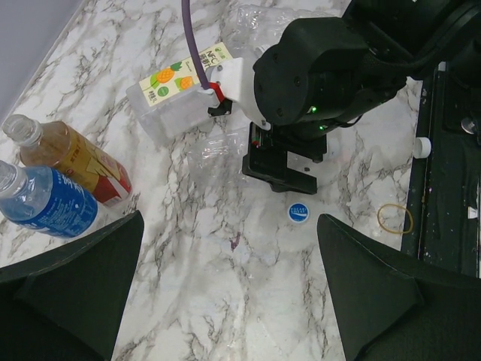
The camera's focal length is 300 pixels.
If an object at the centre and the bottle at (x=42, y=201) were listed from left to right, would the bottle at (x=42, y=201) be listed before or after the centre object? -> before
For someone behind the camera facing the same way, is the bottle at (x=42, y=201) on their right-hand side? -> no
